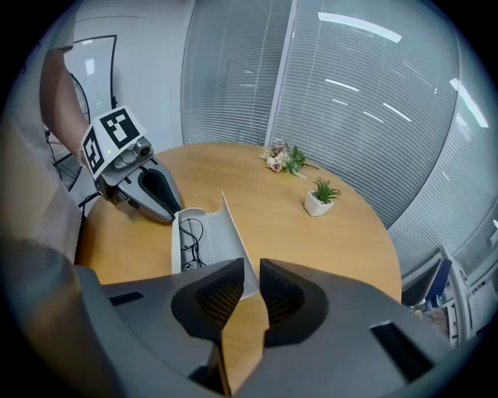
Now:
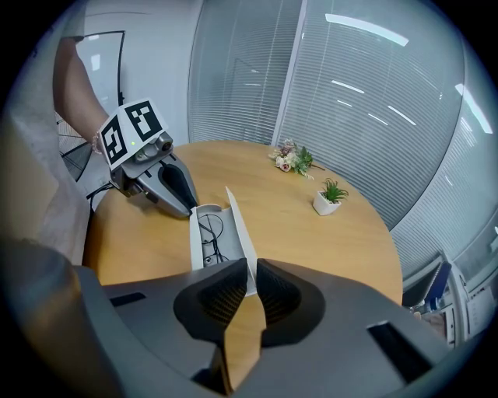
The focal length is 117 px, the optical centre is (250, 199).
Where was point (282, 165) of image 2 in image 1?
[273, 166]
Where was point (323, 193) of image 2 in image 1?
[314, 194]
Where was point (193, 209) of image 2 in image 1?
[176, 214]
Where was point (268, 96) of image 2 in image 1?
[260, 96]
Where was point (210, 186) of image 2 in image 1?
[198, 190]
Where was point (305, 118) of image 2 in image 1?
[298, 117]
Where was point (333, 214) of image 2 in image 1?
[325, 215]
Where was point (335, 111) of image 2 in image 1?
[329, 109]
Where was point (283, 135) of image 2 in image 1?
[276, 135]
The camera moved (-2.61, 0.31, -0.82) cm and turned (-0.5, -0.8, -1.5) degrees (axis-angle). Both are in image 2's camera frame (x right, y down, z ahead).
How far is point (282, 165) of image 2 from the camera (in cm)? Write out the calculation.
Match in image 1: (273, 166)
Lens distortion: small
With the camera's turn undone = (273, 166) rotated by (0.5, 0.8, 1.5) degrees = (276, 165)
Disparity in x = 276 - 282 = -6 px, too small to triangulate
Estimated depth ~ 44.6 cm
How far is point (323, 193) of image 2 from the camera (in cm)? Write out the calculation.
Match in image 1: (314, 194)
Lens distortion: too large to triangulate
Estimated depth ~ 27.9 cm
